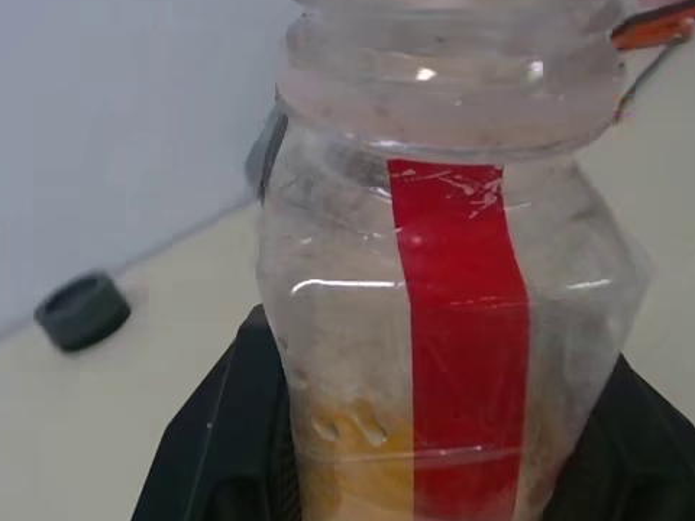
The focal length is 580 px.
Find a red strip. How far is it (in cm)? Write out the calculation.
Pixel: (468, 295)
Edges: (413, 383), (526, 377)
Span in pixels = sqrt((526 - 413)^2 + (383 - 377)^2) = 113 px
Actual span: about 1.2 cm
Distance = focal length * actual span / span in pixels = 580 * 1.2 / 113 = 6.2 cm
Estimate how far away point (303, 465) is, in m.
0.067
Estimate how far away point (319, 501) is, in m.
0.068
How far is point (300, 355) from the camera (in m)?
0.064
